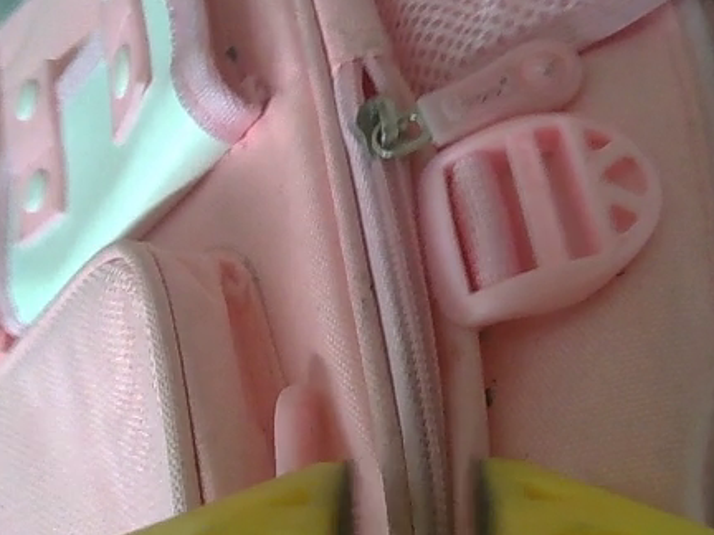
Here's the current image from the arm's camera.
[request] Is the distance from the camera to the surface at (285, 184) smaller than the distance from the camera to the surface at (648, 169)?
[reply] No.
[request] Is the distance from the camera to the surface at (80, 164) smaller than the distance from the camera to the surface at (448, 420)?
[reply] No.
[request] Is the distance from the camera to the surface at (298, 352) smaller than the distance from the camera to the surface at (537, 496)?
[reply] No.
